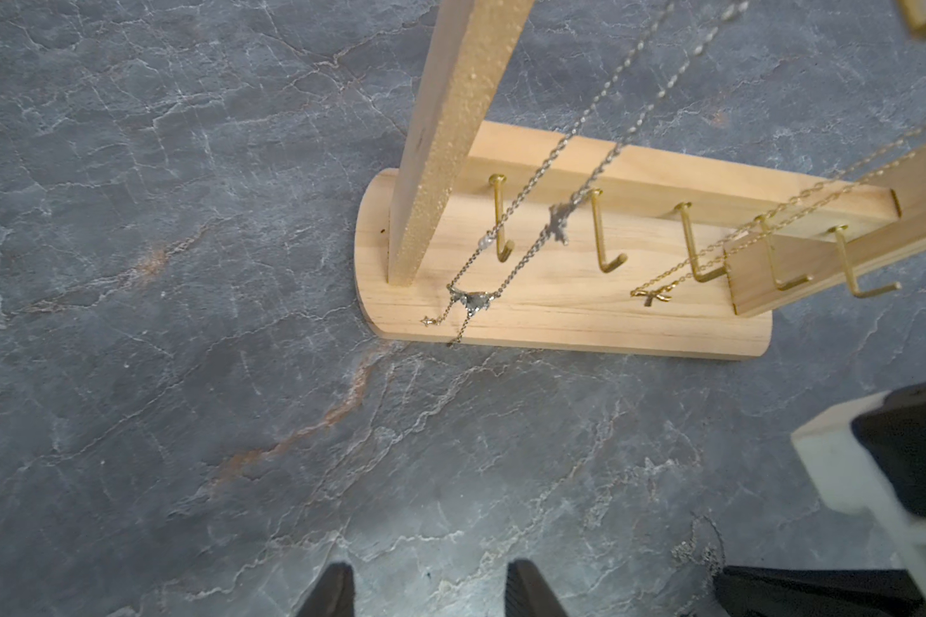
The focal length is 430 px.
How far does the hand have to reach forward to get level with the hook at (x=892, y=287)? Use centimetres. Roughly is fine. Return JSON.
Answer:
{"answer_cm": 14}
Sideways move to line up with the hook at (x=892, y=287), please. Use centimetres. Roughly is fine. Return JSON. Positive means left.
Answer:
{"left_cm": -23}
